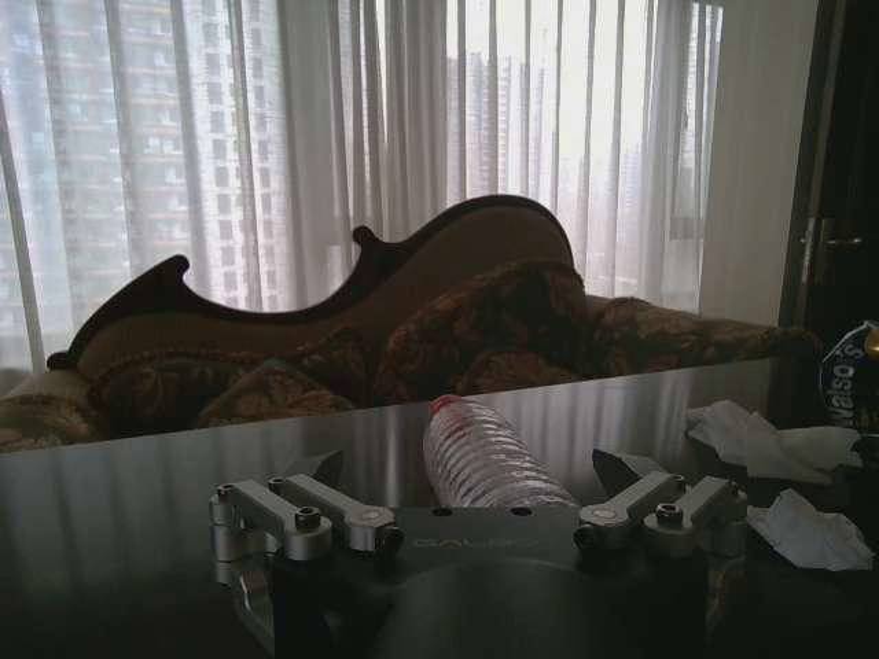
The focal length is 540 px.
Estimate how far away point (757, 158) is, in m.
2.108
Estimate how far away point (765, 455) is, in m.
0.378
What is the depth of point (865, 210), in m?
1.910
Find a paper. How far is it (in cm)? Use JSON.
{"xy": [813, 538], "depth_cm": 27.8}
